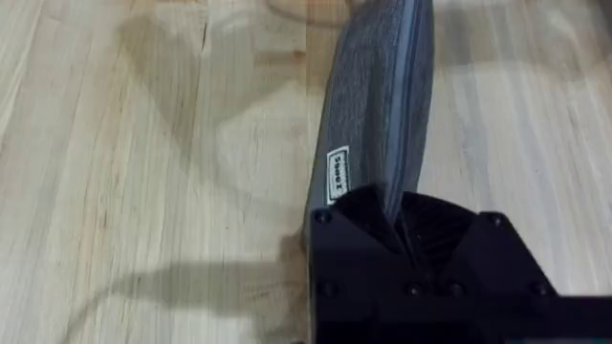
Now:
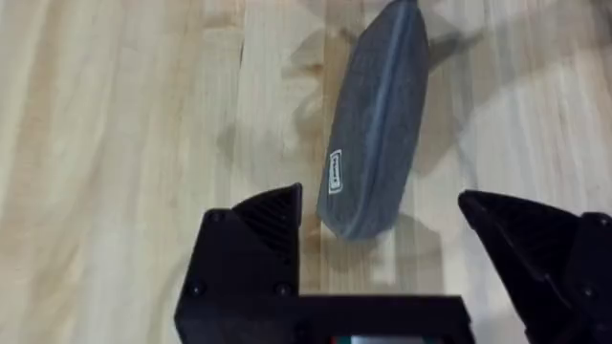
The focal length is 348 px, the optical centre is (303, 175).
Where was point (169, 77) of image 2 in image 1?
[108, 58]
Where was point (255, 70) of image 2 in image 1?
[222, 54]
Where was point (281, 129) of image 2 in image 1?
[255, 126]
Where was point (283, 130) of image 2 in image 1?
[257, 127]
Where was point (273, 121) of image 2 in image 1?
[243, 116]
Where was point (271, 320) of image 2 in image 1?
on the gripper
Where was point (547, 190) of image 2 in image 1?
[568, 202]
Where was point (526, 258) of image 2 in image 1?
on the gripper
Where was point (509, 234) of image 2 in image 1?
on the gripper
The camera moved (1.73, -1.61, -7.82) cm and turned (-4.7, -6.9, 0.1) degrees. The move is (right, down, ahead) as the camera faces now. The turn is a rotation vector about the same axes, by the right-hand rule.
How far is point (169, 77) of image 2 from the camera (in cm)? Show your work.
In image 1: (108, 58)
Lens distortion: small
Corrected for the turn = (108, 58) rotated by (4.7, 6.9, -0.1) degrees = (155, 33)
Parallax in y = 33 − 77 = -44 px
Pixels from centre = 33 − 175 = -142 px
Depth = (focal length × move down − pixels from centre × move ahead) / parallax = (348 × (-1.61) − (-142) × (-7.82)) / (-44) = (-560.28 − 1110.44) / (-44) = -1670.72 / (-44) = 38.0 cm
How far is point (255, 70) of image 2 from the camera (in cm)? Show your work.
In image 1: (222, 54)
Lens distortion: small
Corrected for the turn = (222, 54) rotated by (4.7, 6.9, -0.1) degrees = (263, 24)
Parallax in y = 24 − 70 = -46 px
Pixels from centre = 24 − 175 = -151 px
Depth = (focal length × move down − pixels from centre × move ahead) / parallax = (348 × (-1.61) − (-151) × (-7.82)) / (-46) = (-560.28 − 1180.82) / (-46) = -1741.1 / (-46) = 37.9 cm
